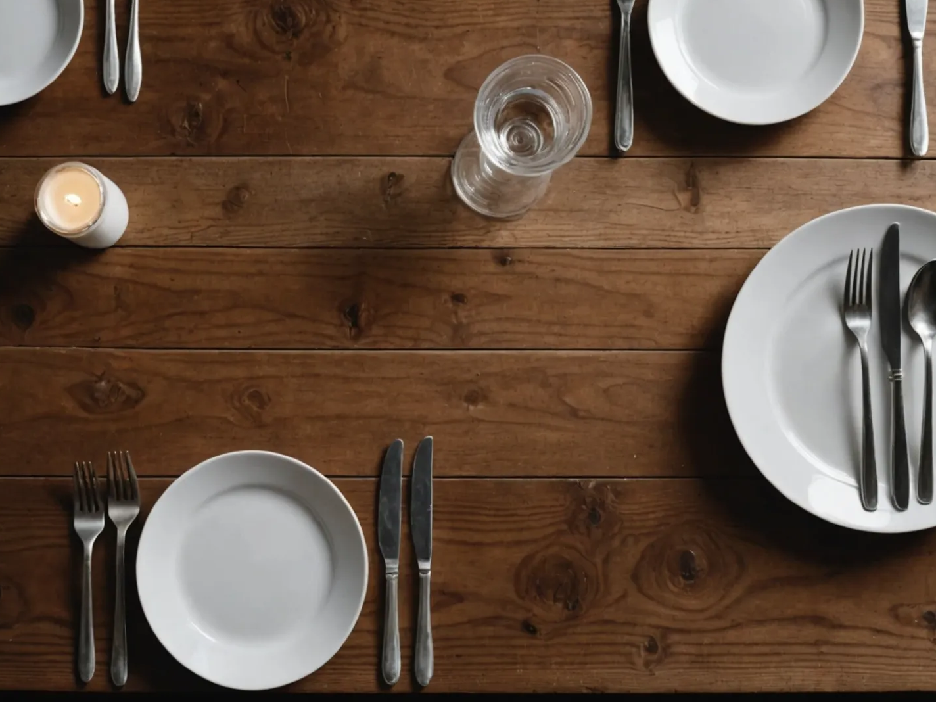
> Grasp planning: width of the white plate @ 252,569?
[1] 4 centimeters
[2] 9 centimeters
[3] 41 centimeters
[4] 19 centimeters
4
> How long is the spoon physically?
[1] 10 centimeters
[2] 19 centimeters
2
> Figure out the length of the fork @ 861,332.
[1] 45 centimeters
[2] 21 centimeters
2
